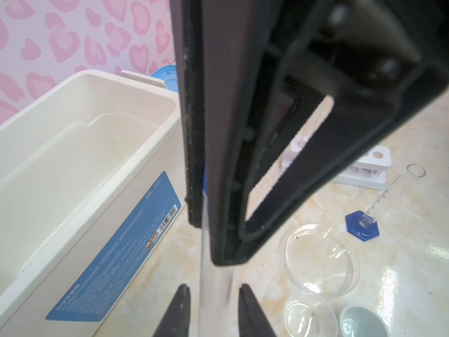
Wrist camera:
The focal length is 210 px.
To reach the white bin at (18, 190), does the blue label need to go left or right, judging by the image?
left
Judging by the photo, is the barcode left of the gripper fingertips or right of them?
left
If the robot picked up the white bin at (18, 190), which way would it have to carry it in the image to reach the blue label, down or up?
down
